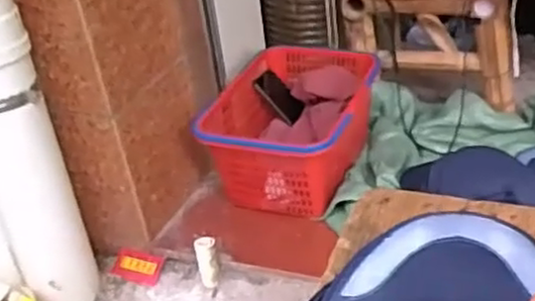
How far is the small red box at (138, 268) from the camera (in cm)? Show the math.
Edges: (114, 261), (161, 274)
Actual size ~ 8.2 cm
Size in the image = sqrt((161 - 114)**2 + (274 - 261)**2) = 49 px
Focal length ~ 710 px
Distance from the camera = focal length * actual size / size in the image = 710 * 8.2 / 49 = 118.8 cm
